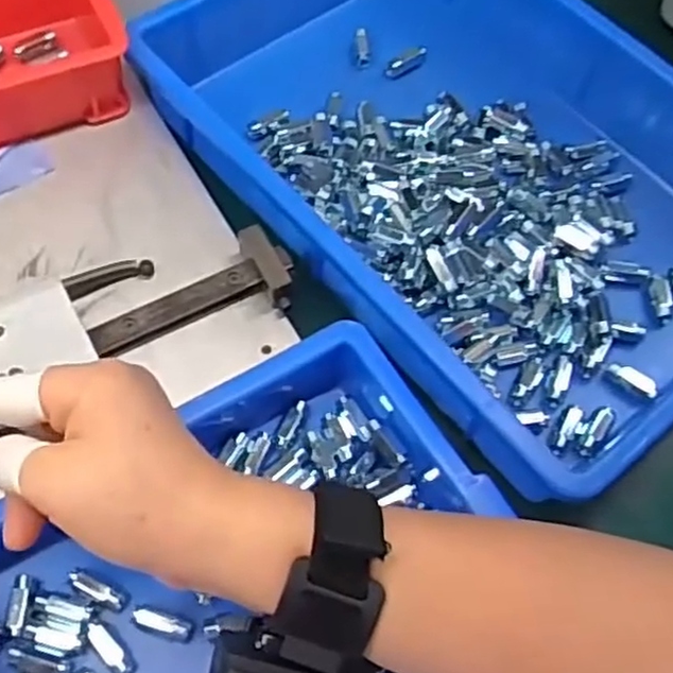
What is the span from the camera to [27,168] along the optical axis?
44.9cm

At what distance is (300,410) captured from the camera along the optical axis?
41.1cm

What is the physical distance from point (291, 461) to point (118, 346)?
4.15 inches

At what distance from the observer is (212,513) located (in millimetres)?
274

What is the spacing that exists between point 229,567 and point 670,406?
22.0 cm

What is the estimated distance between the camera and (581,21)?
49.4cm

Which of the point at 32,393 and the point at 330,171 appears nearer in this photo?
the point at 32,393

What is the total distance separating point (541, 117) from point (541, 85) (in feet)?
0.07

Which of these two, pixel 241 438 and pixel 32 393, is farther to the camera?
pixel 241 438

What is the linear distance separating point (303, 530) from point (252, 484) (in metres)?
0.03

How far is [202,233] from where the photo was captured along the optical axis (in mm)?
436

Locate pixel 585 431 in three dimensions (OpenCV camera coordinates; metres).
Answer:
(0.129, 0.050, 0.419)

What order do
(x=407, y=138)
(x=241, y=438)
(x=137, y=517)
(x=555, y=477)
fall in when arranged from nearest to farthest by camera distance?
(x=137, y=517)
(x=555, y=477)
(x=241, y=438)
(x=407, y=138)

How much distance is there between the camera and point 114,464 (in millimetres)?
272

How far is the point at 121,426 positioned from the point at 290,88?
317 millimetres

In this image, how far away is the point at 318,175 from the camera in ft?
1.53

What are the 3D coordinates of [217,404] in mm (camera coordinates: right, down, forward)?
(-59, 34, 385)

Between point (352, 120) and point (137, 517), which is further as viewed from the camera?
point (352, 120)

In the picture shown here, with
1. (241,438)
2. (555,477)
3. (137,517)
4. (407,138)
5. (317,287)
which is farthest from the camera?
(407,138)

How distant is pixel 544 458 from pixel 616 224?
194mm

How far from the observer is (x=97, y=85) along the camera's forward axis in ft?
1.50

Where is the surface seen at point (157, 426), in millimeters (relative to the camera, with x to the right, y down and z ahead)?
(-67, 33, 287)

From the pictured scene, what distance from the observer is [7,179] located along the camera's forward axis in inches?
17.47
